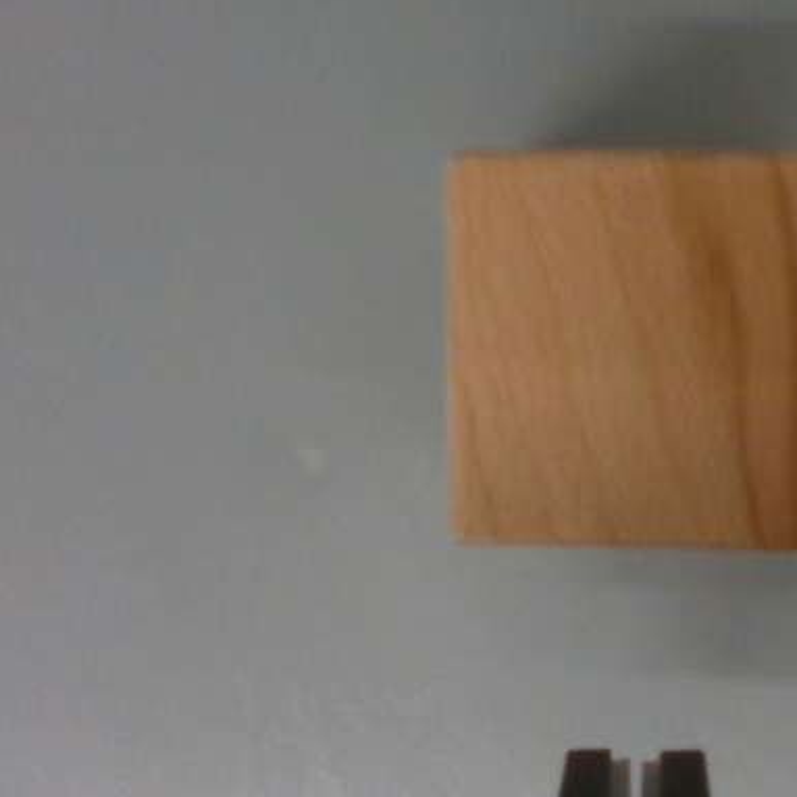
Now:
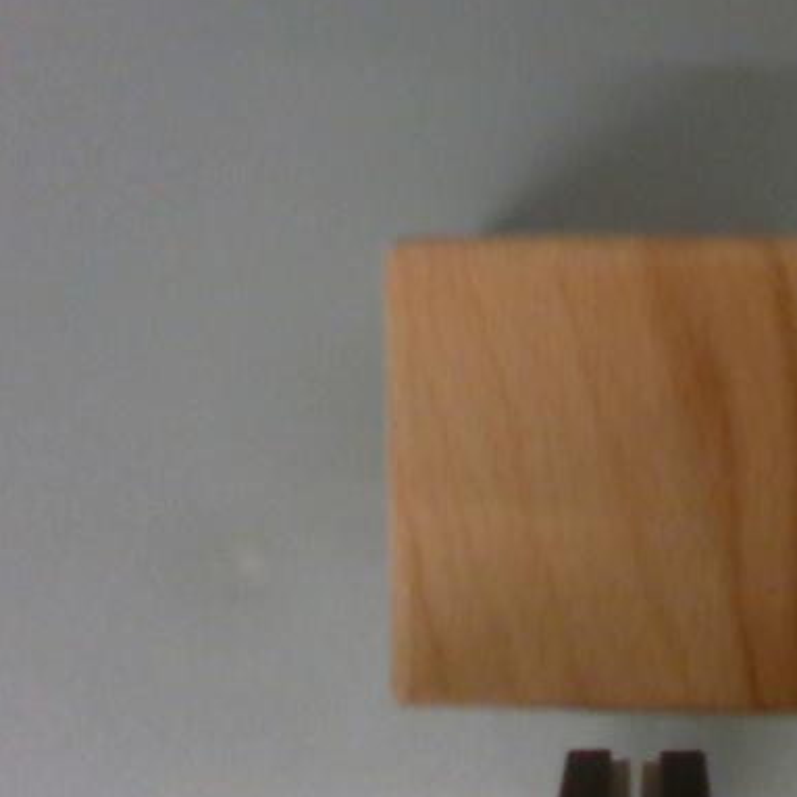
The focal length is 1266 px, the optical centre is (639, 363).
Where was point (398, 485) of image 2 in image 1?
[457, 358]
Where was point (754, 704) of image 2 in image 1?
[754, 543]
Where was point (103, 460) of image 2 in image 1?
[179, 362]
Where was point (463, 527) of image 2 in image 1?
[511, 393]
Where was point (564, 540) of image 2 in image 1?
[597, 404]
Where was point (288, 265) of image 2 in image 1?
[344, 190]
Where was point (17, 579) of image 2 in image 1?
[102, 467]
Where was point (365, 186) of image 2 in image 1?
[412, 120]
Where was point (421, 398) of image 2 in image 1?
[477, 284]
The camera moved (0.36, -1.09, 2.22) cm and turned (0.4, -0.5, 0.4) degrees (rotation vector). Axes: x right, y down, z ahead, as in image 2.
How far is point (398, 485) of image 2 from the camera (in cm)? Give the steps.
Same point in image 1: (457, 358)
Lens distortion: small
Without the rotation = (457, 358) rotated by (-0.4, 0.5, -0.4) degrees = (468, 368)
Disparity in y = 368 - 485 = -117 px
Pixels from centre = 368 - 363 = 5 px
Depth = (focal length × move down - pixels from centre × move ahead) / disparity = (1266 × (-1.09) - 5 × 2.22) / (-117) = (-1379.94 - 11.1) / (-117) = -1391.04 / (-117) = 11.9 cm
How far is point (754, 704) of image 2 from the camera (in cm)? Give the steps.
Same point in image 1: (754, 543)
Lens distortion: small
Without the rotation = (754, 543) rotated by (-0.4, 0.5, -0.4) degrees = (767, 551)
Disparity in y = 551 - 704 = -153 px
Pixels from centre = 551 - 363 = 188 px
Depth = (focal length × move down - pixels from centre × move ahead) / disparity = (1266 × (-1.09) - 188 × 2.22) / (-153) = (-1379.94 - 417.36) / (-153) = -1797.3 / (-153) = 11.7 cm
